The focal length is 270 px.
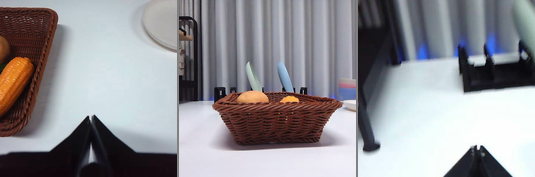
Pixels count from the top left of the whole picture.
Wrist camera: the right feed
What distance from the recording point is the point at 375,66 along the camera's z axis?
52.4cm

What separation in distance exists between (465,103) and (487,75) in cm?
10.8

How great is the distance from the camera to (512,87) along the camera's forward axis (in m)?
0.619

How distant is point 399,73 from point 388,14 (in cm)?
15.7

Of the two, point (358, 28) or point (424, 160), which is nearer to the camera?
point (424, 160)

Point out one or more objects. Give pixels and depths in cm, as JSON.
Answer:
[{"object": "black rack", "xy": [511, 75], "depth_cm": 63.3}]

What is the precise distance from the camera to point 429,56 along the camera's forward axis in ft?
2.779

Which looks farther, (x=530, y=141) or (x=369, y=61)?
(x=369, y=61)

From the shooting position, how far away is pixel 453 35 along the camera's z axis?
31.91 inches

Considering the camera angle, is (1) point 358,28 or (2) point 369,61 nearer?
(2) point 369,61

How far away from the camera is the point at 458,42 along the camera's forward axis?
2.741ft

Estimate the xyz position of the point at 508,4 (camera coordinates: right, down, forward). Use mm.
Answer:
(179, -242, 768)

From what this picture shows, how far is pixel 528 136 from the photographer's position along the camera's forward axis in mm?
462

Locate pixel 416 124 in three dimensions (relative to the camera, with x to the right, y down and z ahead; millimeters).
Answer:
(-58, 70, 524)

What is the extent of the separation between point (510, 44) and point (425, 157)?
0.508m

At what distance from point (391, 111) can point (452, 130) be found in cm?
14.8

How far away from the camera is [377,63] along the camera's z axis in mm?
544

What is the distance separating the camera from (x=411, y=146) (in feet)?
1.542
